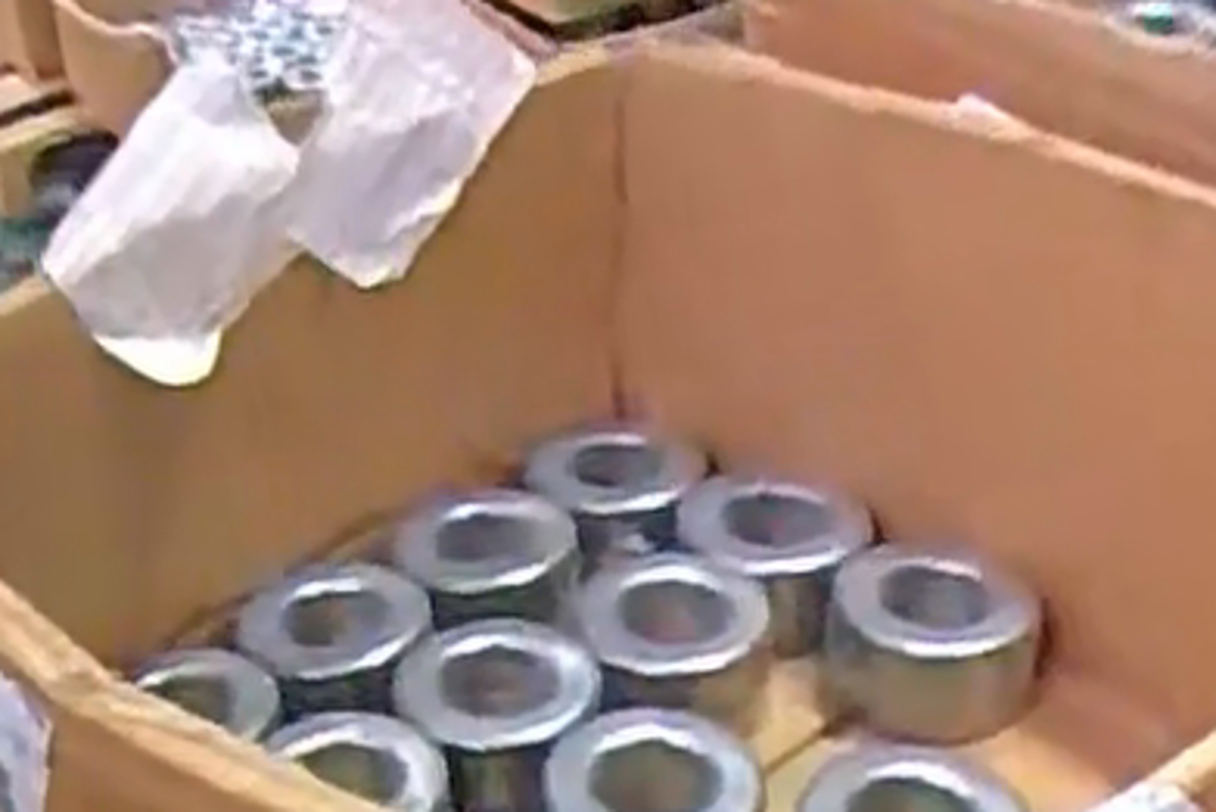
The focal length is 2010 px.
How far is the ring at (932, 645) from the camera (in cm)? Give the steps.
Edges: (822, 641), (1045, 641)
Physical size: about 7.0 cm
Apparent size = 1045 - 822 = 223 px
Distance = focal length * physical size / apparent size = 2010 * 7.0 / 223 = 63.1 cm
